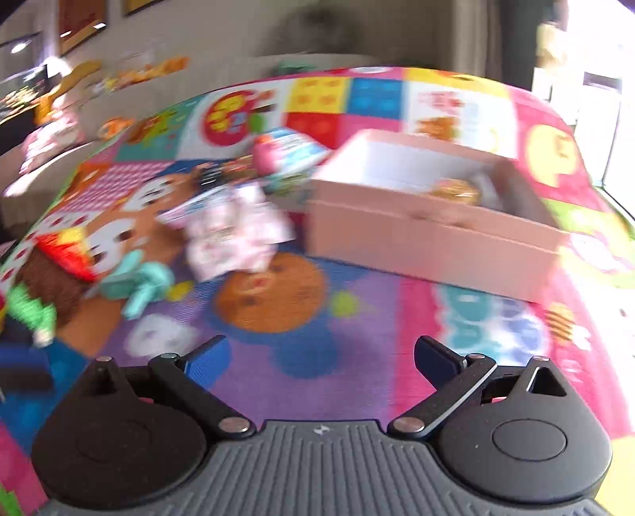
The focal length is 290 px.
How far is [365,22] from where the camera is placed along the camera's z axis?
92.9 centimetres

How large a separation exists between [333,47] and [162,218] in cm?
111.0

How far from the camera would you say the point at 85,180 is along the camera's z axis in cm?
47.6

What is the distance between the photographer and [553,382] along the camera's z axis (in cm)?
6.5

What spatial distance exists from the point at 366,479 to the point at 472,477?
19mm

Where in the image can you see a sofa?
(59, 151)

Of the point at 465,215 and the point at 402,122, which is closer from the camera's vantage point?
the point at 465,215

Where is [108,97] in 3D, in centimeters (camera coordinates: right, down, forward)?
(-123.1, -98.3, 115.3)

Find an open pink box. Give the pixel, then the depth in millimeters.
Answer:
(428,238), 202 millimeters

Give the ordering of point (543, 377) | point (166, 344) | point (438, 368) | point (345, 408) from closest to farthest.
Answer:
1. point (543, 377)
2. point (438, 368)
3. point (345, 408)
4. point (166, 344)

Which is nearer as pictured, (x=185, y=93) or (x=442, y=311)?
(x=442, y=311)

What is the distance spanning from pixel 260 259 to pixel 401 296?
0.112 metres

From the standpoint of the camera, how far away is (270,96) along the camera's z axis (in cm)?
46.4

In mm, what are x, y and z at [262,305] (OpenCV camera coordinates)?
(-42, 26, 204)

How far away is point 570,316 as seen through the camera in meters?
0.186

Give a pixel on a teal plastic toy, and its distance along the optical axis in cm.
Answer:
[139,283], 18.9 cm

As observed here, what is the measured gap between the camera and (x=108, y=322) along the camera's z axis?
0.601ft

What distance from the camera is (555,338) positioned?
0.169 m

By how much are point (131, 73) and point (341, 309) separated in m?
1.862

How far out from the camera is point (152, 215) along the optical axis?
1.029ft
